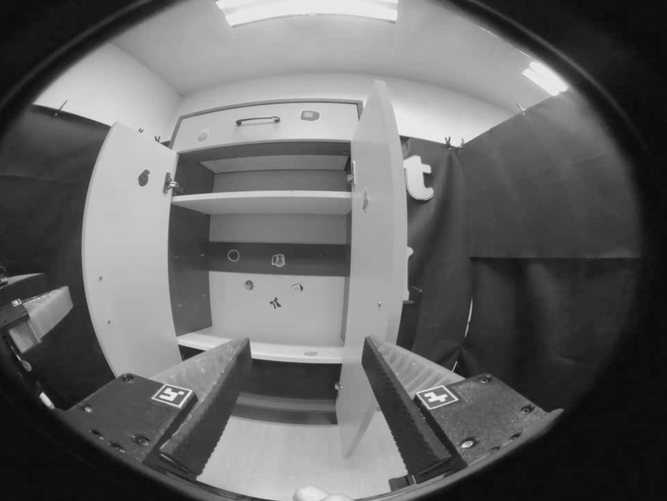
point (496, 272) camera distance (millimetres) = 651
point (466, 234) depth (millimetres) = 733
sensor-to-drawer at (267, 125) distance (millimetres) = 419
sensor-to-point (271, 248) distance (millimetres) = 694
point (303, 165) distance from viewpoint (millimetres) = 607
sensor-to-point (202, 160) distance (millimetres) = 485
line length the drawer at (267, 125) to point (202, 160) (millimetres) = 224
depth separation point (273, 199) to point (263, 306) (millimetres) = 252
